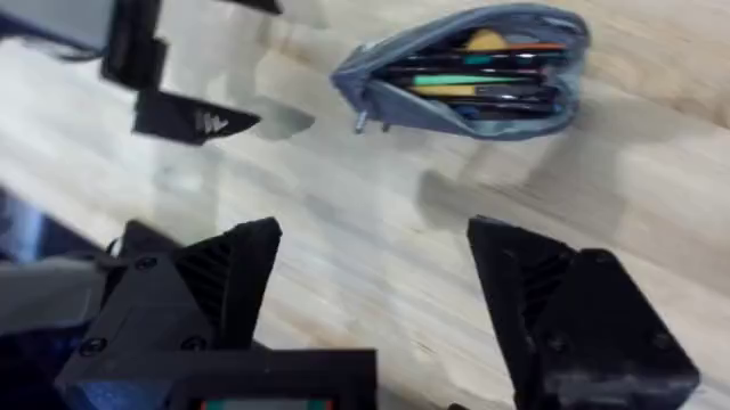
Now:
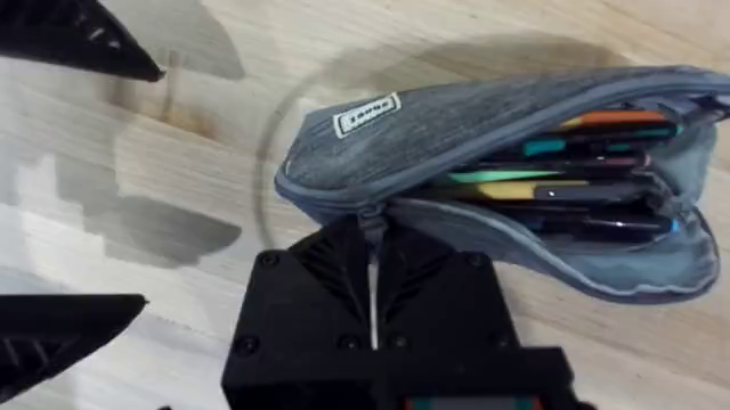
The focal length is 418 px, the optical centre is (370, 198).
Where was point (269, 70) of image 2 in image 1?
[340, 24]
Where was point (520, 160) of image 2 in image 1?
[466, 69]
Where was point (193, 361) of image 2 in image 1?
[281, 201]
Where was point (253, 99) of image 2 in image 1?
[330, 41]
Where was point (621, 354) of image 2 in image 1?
[551, 223]
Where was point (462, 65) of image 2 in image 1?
hidden
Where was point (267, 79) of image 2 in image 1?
[338, 29]
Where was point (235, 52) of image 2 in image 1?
[323, 15]
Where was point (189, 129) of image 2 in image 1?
[295, 58]
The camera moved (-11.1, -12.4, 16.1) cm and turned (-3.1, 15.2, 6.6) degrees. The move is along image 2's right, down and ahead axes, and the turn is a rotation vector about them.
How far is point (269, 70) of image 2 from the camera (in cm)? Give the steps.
Match in image 1: (340, 24)
Lens distortion: small
Corrected for the turn = (340, 24) rotated by (3.1, -15.2, -6.6) degrees = (198, -4)
Parallax in y = -4 - 70 = -74 px
Pixels from centre = -4 - 198 = -202 px
Depth = (focal length · move down - pixels from centre · move ahead) / parallax = (418 · (-12.4) - (-202) · 16.1) / (-74) = (-5183.2 - (-3252.2)) / (-74) = -1931 / (-74) = 26.1 cm
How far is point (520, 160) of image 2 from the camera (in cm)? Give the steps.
Match in image 1: (466, 69)
Lens distortion: small
Corrected for the turn = (466, 69) rotated by (3.1, -15.2, -6.6) degrees = (338, 43)
Parallax in x = 338 - 520 = -182 px
Pixels from centre = 338 - 370 = -32 px
Depth = (focal length · move right - pixels from centre · move ahead) / parallax = (418 · (-11.1) - (-32) · 16.1) / (-182) = (-4639.8 - (-515.2)) / (-182) = -4124.6 / (-182) = 22.7 cm
